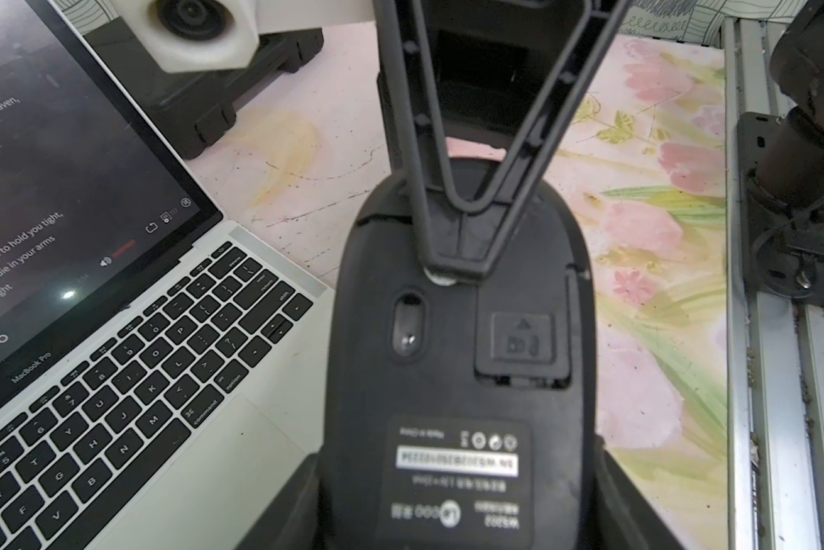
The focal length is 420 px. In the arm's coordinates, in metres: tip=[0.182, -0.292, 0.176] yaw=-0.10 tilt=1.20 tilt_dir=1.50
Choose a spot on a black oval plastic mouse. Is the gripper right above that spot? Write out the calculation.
Black oval plastic mouse: pixel (460, 391)
Going straight down, the gripper lands at: (455, 474)
Offset right in the image ≈ 0.003 m
Offset up in the image ≈ 0.005 m
Image right, in the arm's axes = (cos(yaw), sin(yaw)) = (cos(-0.10), sin(-0.10)) = (0.995, -0.100)
Image up, in the arm's axes = (-sin(yaw), cos(yaw)) = (0.100, 0.995)
Move = offset right · image right + offset up · image up = 0.003 · (0.995, -0.100) + 0.005 · (0.100, 0.995) = (0.003, 0.005) m
New position = tip + move = (0.182, -0.292) + (0.003, 0.005) = (0.185, -0.287) m
Length of the move = √(0.003² + 0.005²) = 0.006 m
Lined up (within 0.02 m)? 0.006 < 0.02, so yes
